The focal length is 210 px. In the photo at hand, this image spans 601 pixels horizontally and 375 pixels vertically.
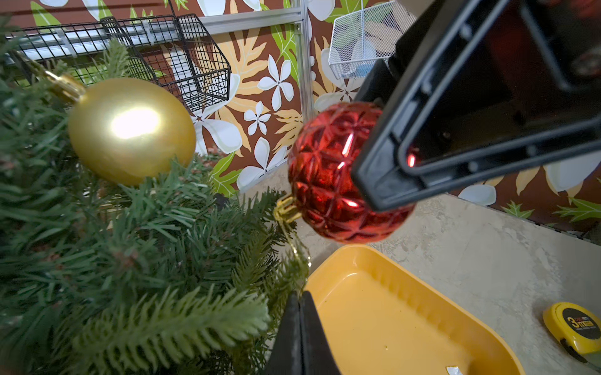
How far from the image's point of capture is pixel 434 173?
0.063 metres

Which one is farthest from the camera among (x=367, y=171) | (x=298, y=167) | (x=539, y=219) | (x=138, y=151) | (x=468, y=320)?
(x=539, y=219)

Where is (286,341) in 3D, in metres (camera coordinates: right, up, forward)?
(-0.004, -0.046, 0.066)

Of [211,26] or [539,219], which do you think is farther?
[539,219]

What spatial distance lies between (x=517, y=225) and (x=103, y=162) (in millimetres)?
642

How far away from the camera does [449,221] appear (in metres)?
0.458

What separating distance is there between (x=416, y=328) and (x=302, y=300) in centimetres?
32.4

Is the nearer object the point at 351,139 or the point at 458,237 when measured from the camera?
the point at 351,139

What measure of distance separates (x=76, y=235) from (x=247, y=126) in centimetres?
55.6

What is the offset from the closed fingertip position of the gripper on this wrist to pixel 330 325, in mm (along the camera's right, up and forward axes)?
(48, -154, 232)

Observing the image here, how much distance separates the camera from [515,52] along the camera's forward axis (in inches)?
2.49

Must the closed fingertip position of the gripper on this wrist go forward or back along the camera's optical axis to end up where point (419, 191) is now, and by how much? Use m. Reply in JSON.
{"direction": "back", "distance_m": 0.032}

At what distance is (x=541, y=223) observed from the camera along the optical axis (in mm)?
479

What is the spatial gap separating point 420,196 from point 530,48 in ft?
0.164

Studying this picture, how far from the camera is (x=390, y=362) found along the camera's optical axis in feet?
0.936

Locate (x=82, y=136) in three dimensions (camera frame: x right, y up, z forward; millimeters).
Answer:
(-101, 21, 97)

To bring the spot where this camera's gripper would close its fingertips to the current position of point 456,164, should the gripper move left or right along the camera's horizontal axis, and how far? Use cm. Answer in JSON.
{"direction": "right", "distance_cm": 4.7}

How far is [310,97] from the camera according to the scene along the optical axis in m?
0.746

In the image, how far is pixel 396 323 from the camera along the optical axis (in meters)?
0.320

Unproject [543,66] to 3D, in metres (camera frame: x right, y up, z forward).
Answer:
(0.070, 0.032, 0.060)

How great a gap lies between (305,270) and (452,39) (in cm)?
9.3

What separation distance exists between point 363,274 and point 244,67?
1.773 ft

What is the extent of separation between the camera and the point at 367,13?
0.503 m

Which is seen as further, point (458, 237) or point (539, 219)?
point (539, 219)

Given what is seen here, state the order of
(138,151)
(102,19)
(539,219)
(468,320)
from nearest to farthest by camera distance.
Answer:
1. (138,151)
2. (468,320)
3. (102,19)
4. (539,219)

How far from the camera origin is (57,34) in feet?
0.974

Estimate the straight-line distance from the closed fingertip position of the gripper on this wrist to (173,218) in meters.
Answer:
0.075
